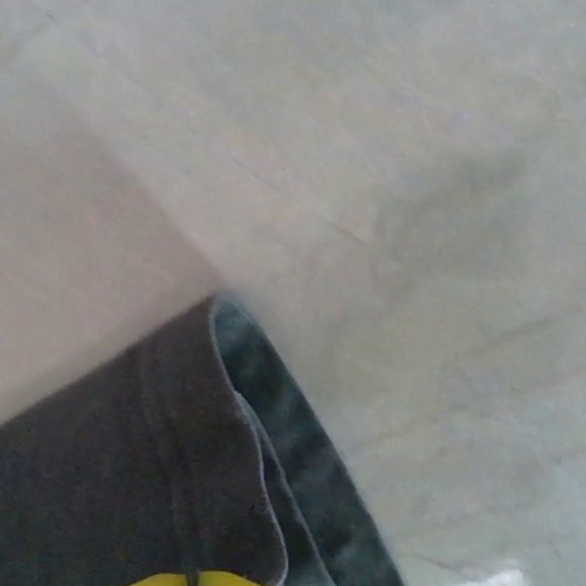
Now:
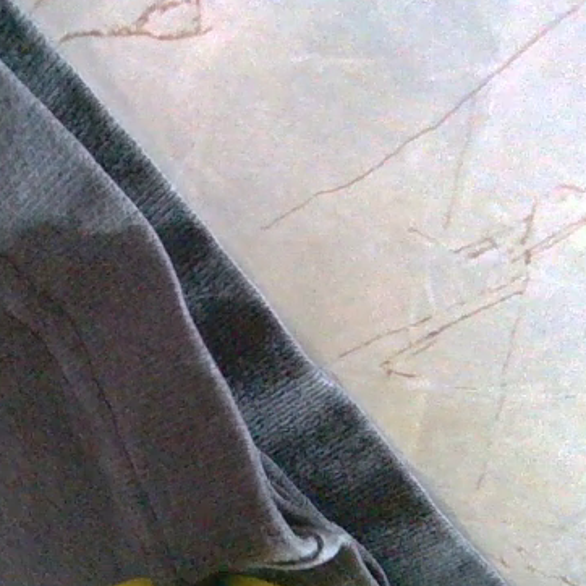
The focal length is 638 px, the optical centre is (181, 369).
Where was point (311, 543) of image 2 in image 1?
moved
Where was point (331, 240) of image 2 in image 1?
out of view
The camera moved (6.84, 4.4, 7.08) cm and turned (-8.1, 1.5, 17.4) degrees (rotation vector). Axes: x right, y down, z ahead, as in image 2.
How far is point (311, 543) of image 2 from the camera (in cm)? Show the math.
Match in image 1: it moved, so can't triangulate
Depth: about 8.4 cm
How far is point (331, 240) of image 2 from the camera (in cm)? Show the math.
Match in image 1: out of view, so can't triangulate
Depth: about 7.8 cm
